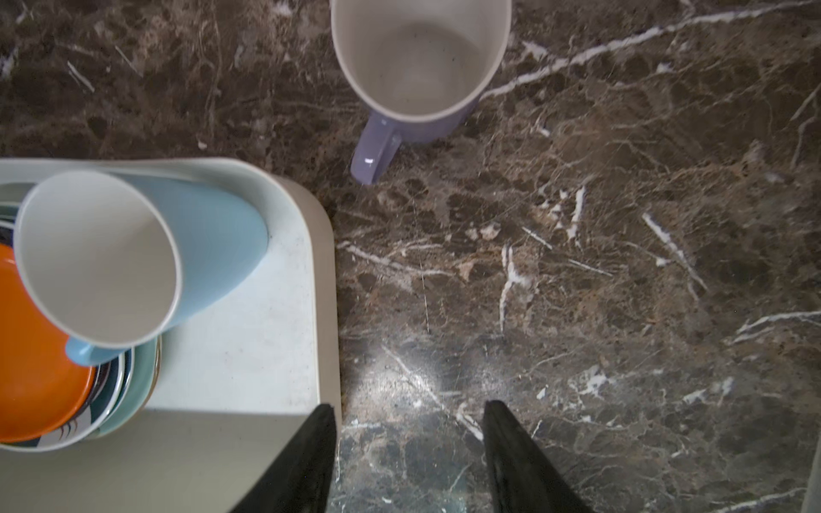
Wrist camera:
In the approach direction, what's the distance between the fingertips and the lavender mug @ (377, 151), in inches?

4.2 in

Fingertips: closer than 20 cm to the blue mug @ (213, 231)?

yes

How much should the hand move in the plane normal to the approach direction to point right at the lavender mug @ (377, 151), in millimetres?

left: 16 mm, then up: 64 mm

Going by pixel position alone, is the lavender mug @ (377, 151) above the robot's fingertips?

yes

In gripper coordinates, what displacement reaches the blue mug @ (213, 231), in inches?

left: 4.3 in, then up: 1.0 in, then forward: 3.5 in

